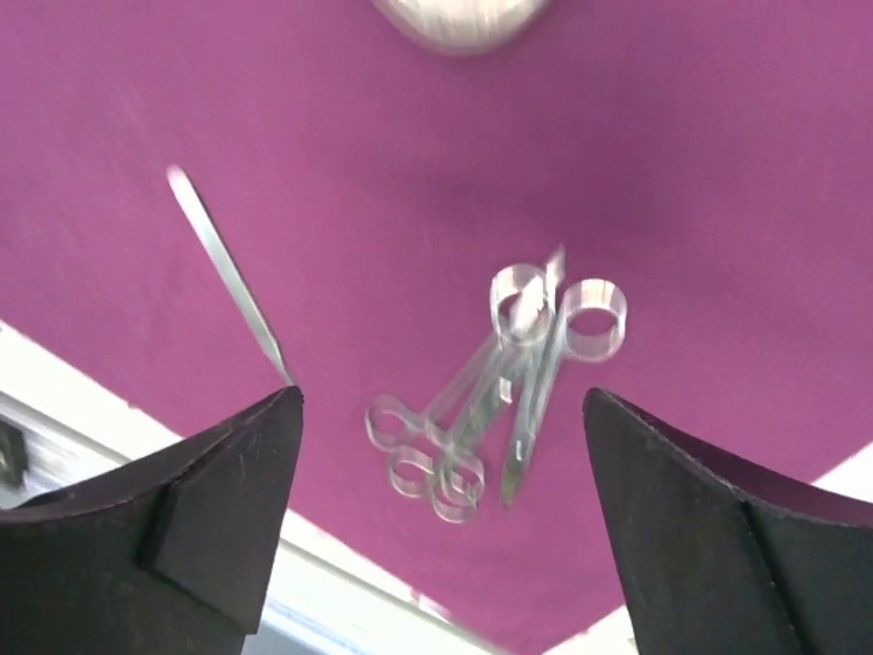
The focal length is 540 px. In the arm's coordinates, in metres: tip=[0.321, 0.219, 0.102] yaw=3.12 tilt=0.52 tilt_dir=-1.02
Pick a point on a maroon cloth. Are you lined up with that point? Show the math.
Maroon cloth: pixel (686, 142)
Spot straight below the gripper: (507, 290)
Gap right in the image ≈ 0.060 m
Gap up in the image ≈ 0.061 m
Image right, in the arm's axes = (cos(yaw), sin(yaw)) = (cos(3.12), sin(3.12)) = (-1.000, 0.022)
Image up, in the arm's axes = (-sin(yaw), cos(yaw)) = (-0.022, -1.000)
Move = gap right × image right + gap up × image up = 0.060 × (-1.000, 0.022) + 0.061 × (-0.022, -1.000) = (-0.061, -0.060) m
Goal = tip + move = (0.321, 0.219) + (-0.061, -0.060) = (0.260, 0.159) m
Length of the move = √((-0.061)² + (-0.060)²) = 0.086 m
Lined up (within 0.02 m)? 0.086 ≥ 0.02, so no
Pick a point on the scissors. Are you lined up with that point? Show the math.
Scissors: pixel (589, 294)
Spot straight below the gripper: (507, 290)
Gap right in the image ≈ 0.034 m
Gap up in the image ≈ 0.003 m
Image right, in the arm's axes = (cos(yaw), sin(yaw)) = (cos(3.12), sin(3.12)) = (-1.000, 0.022)
Image up, in the arm's axes = (-sin(yaw), cos(yaw)) = (-0.022, -1.000)
Move = gap right × image right + gap up × image up = 0.034 × (-1.000, 0.022) + 0.003 × (-0.022, -1.000) = (-0.034, -0.002) m
Goal = tip + move = (0.321, 0.219) + (-0.034, -0.002) = (0.287, 0.217) m
Length of the move = √((-0.034)² + (-0.002)²) = 0.034 m
Lined up (within 0.02 m)? 0.034 ≥ 0.02, so no
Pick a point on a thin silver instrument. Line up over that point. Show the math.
Thin silver instrument: pixel (186, 194)
Spot straight below the gripper: (507, 290)
Gap right in the image ≈ -0.157 m
Gap up in the image ≈ 0.033 m
Image right, in the arm's axes = (cos(yaw), sin(yaw)) = (cos(3.12), sin(3.12)) = (-1.000, 0.022)
Image up, in the arm's axes = (-sin(yaw), cos(yaw)) = (-0.022, -1.000)
Move = gap right × image right + gap up × image up = -0.157 × (-1.000, 0.022) + 0.033 × (-0.022, -1.000) = (0.156, -0.036) m
Goal = tip + move = (0.321, 0.219) + (0.156, -0.036) = (0.477, 0.183) m
Length of the move = √(0.156² + (-0.036)²) = 0.160 m
Lined up before moving (within 0.02 m)? 0.160 ≥ 0.02, so no
